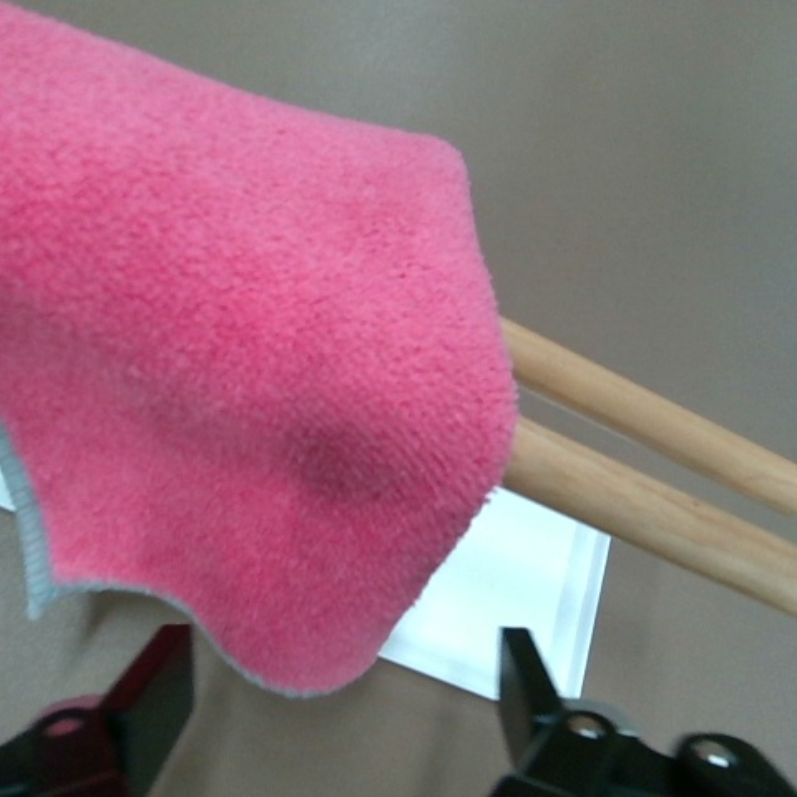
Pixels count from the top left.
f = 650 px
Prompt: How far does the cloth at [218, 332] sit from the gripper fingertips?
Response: 9.8 centimetres

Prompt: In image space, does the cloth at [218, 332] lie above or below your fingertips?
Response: above

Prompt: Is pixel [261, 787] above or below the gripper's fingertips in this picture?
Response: below

